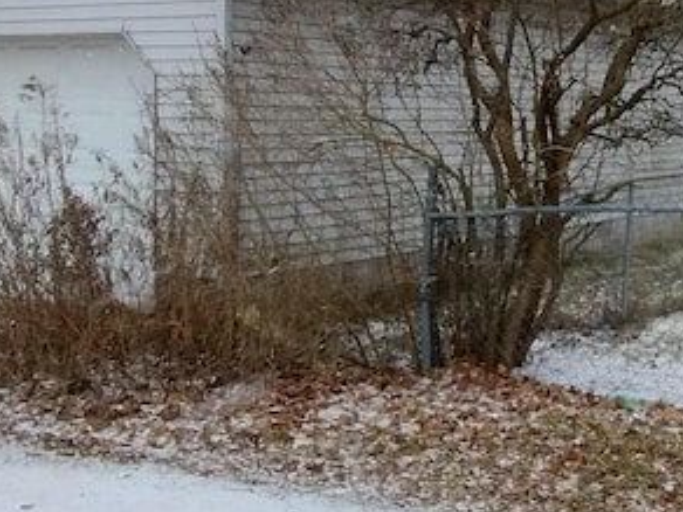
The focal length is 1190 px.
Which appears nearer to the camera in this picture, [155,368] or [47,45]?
[155,368]

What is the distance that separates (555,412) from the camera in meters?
6.25

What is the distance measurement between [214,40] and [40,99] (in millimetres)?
2339

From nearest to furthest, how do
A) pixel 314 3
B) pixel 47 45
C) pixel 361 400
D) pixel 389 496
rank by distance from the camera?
pixel 389 496
pixel 361 400
pixel 314 3
pixel 47 45

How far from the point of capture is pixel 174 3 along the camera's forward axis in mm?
8926

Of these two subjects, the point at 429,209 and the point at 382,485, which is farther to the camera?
the point at 429,209

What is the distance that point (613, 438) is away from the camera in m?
5.76

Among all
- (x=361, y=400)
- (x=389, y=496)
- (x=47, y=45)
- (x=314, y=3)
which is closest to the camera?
(x=389, y=496)

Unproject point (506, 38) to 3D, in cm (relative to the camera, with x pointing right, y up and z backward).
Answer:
(107, 141, -760)

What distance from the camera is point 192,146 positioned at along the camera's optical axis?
796 centimetres

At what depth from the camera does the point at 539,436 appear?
5.83 m

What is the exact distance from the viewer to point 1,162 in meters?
8.08

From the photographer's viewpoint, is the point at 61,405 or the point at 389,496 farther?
the point at 61,405

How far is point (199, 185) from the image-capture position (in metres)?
7.26

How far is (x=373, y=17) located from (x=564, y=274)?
2.16 metres

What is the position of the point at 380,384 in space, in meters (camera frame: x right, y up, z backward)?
(0.23, -0.75, -7.04)

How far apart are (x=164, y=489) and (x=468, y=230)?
2817 millimetres

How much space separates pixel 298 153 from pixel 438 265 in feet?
3.76

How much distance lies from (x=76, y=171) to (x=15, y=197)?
230 cm

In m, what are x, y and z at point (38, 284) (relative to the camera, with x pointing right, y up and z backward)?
(-1.84, -0.17, -7.43)

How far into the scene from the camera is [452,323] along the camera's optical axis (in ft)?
24.8

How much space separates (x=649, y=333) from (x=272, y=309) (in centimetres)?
350

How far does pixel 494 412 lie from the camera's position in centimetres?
632
